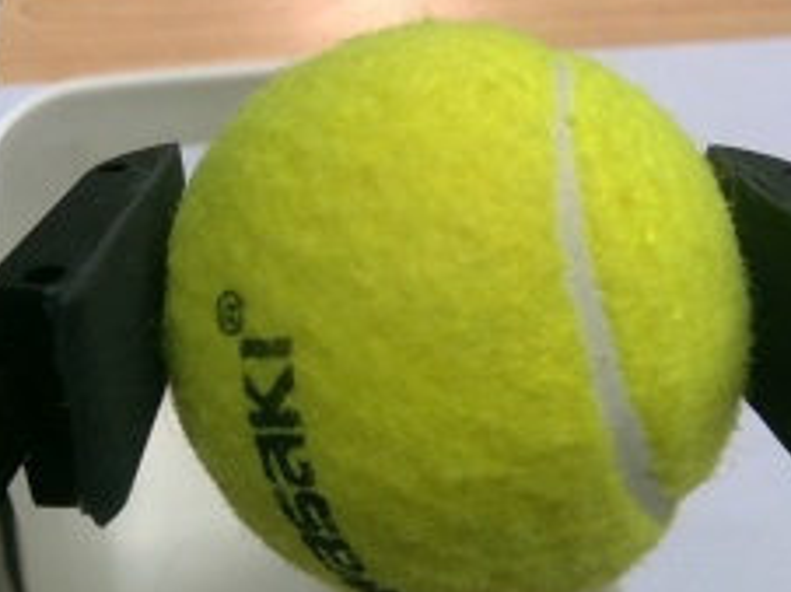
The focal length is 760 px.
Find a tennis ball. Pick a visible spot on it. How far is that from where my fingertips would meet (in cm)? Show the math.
Where the fingertips would meet: at (425, 230), depth ≈ 10.8 cm
Tennis ball: at (456, 299), depth ≈ 6.0 cm
Ahead = object depth - fingertip depth = 6.0 - 10.8 = -4.8 cm
Right of the fingertips ≈ 0.0 cm
Down from the fingertips ≈ 0.8 cm
Total distance = √(ahead² + right² + down²) = √((-4.8)² + 0.0² + 0.8²) = 4.9 cm
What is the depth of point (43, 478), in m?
0.078
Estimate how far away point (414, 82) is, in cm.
6.8
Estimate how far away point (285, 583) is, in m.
0.199
